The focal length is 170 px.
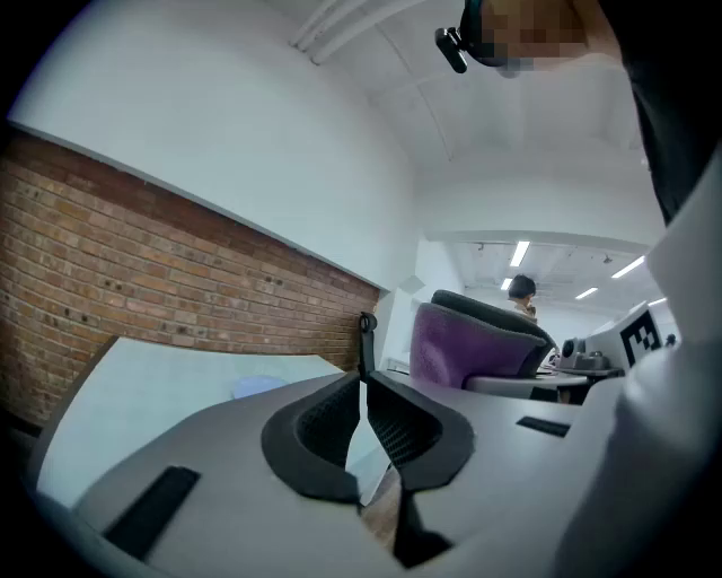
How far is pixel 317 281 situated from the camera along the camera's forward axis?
1176 millimetres

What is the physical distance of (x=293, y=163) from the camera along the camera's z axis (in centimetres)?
77.9

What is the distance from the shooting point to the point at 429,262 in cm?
193.2

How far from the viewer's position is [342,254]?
1.150 metres

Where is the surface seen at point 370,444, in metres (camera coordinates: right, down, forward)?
(0.031, 0.534, 0.456)

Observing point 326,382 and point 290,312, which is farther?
point 290,312

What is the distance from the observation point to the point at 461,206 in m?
1.555

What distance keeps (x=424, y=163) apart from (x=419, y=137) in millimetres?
387

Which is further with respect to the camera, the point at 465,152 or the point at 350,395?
the point at 465,152

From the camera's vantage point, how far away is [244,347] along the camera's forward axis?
79.8cm

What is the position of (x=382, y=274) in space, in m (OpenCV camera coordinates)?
(0.198, -0.113, 1.555)

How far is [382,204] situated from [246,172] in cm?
115.5

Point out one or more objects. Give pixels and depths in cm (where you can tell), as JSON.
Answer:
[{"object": "cloth", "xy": [468, 344], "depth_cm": 12.8}, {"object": "plate", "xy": [258, 388]}]

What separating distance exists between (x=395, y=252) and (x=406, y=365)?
44.19 inches

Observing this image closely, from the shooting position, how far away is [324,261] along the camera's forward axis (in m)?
1.112

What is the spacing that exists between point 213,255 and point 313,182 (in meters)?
0.674

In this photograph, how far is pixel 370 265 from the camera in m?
1.403

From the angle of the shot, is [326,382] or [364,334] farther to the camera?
[364,334]
